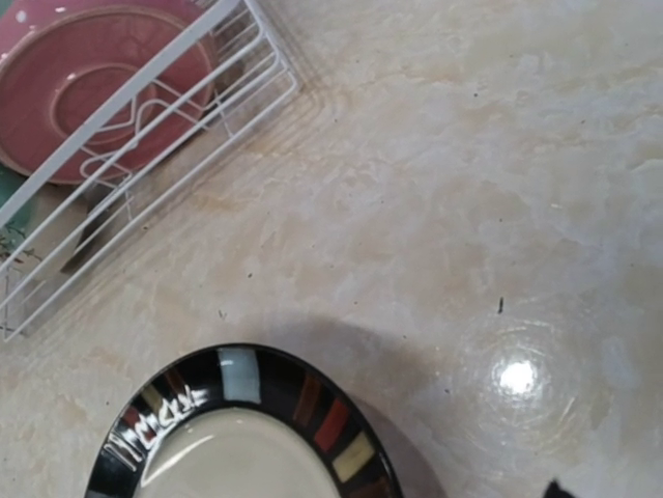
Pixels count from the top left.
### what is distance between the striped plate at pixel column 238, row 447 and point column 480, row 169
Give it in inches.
7.9 in

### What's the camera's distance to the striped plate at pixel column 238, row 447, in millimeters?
268 mm

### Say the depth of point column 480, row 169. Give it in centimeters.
29.0 cm

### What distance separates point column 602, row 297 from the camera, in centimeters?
22.8 cm

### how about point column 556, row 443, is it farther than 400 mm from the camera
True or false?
False

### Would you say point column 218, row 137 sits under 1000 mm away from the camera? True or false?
True

